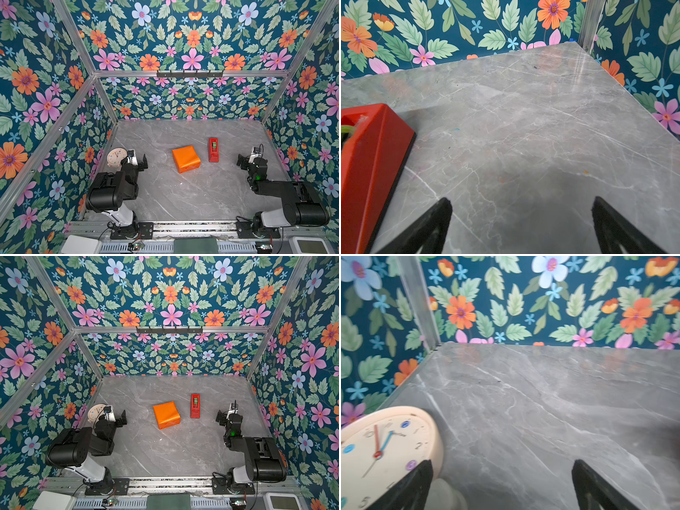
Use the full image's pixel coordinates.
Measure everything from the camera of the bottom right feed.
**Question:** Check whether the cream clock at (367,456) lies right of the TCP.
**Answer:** no

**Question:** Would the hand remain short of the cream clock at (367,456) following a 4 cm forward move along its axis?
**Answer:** yes

